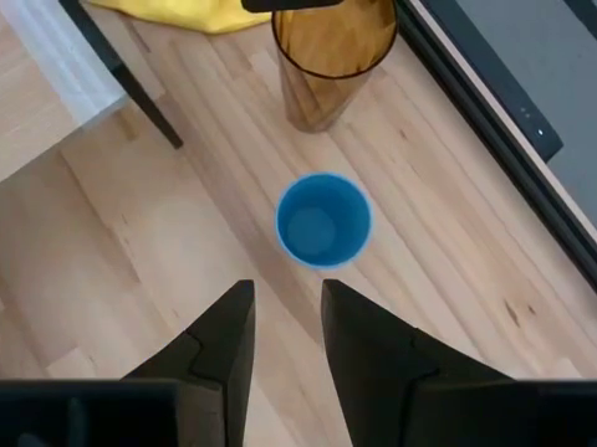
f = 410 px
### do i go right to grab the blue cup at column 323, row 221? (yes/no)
yes

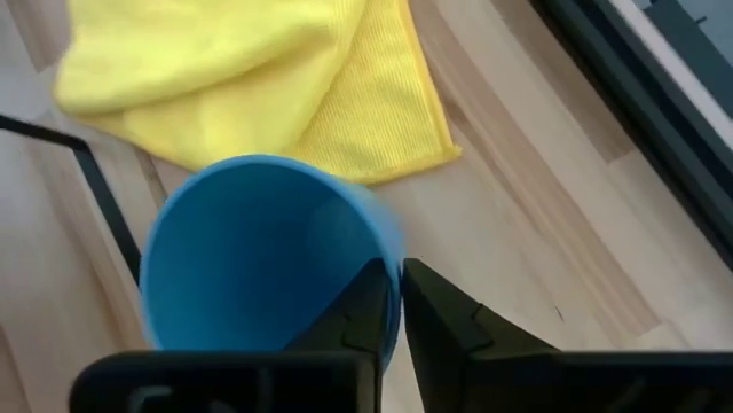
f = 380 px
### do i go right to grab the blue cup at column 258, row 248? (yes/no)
no

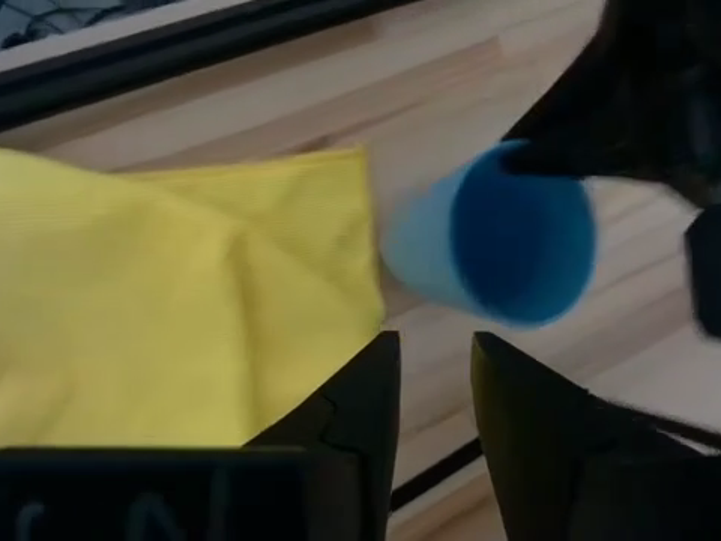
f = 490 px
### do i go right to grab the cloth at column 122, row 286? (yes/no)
no

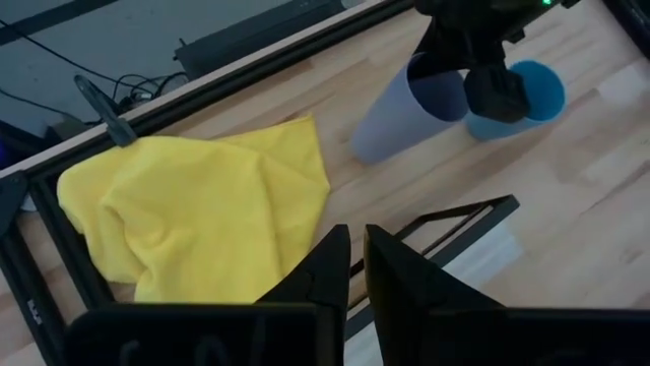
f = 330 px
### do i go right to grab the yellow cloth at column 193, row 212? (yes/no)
no

